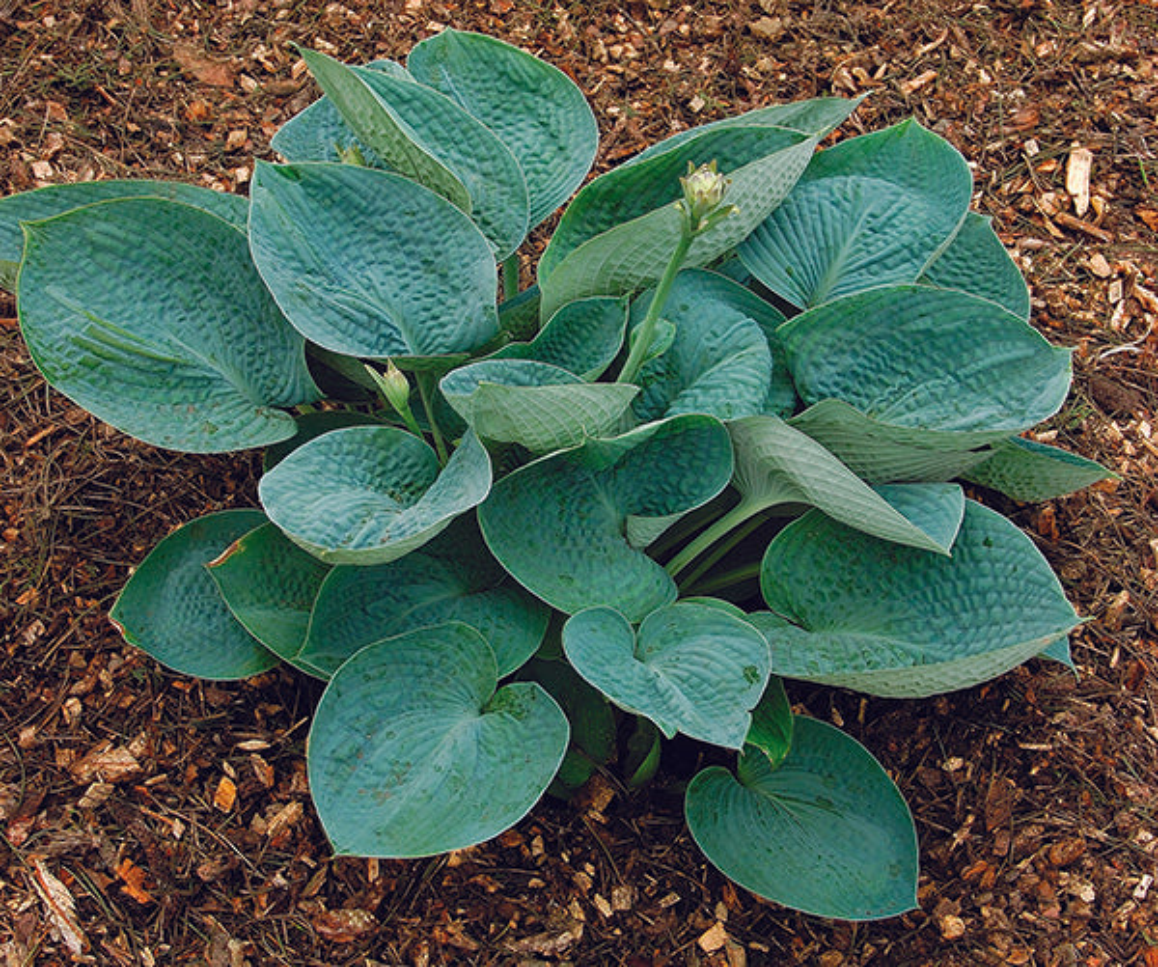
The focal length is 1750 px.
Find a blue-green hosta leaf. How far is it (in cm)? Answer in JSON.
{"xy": [647, 213], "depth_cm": 132.7}
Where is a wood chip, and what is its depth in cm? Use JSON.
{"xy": [58, 910], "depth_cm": 133.7}
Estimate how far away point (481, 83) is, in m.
1.446
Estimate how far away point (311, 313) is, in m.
1.286
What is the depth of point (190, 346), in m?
1.303
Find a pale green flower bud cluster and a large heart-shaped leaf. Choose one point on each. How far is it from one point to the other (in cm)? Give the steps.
Pale green flower bud cluster: pixel (703, 197), depth ≈ 108.5 cm
Large heart-shaped leaf: pixel (908, 607), depth ≈ 127.6 cm
Gap across the image ≈ 31.3 cm
Depth gap = 127.6 − 108.5 = 19.1 cm
Distance = √(gap across the image² + depth gap²) = √(31.3² + 19.1²) = 36.7 cm
